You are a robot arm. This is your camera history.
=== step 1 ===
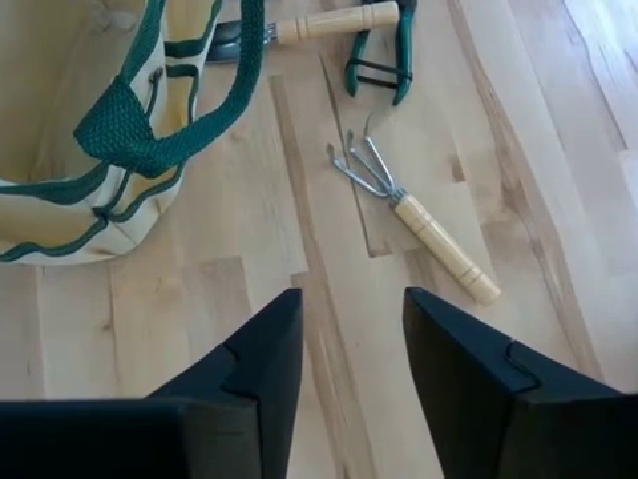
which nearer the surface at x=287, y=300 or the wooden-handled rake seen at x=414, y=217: surface at x=287, y=300
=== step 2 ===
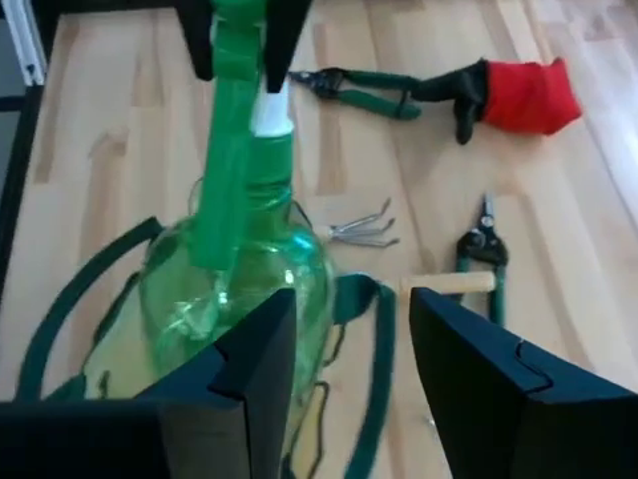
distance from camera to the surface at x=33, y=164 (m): 0.43
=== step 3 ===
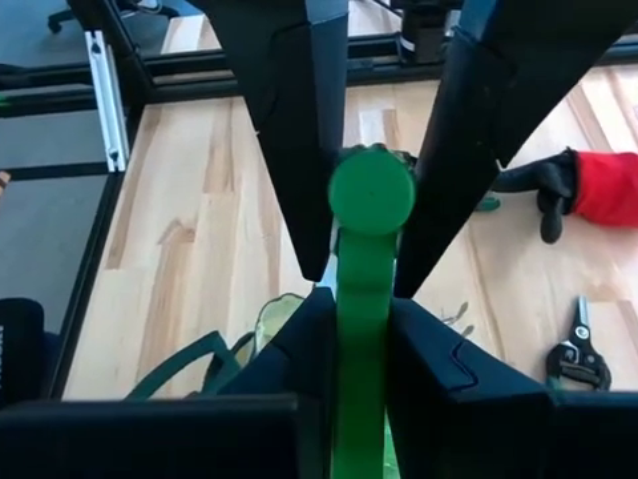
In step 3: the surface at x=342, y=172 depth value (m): 0.07
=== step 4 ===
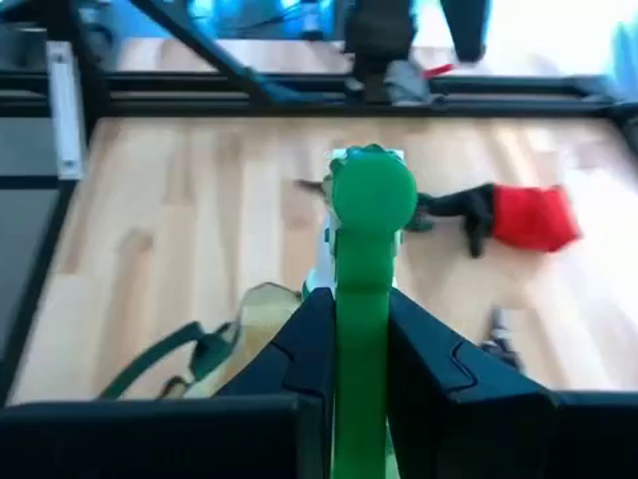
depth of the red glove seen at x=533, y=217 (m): 0.46
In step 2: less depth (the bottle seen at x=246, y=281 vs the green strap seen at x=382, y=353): bottle
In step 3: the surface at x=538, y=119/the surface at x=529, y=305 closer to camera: surface at x=538, y=119
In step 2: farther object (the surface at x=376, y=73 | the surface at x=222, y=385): surface at x=376, y=73
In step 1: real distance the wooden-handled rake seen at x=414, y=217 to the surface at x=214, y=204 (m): 0.14
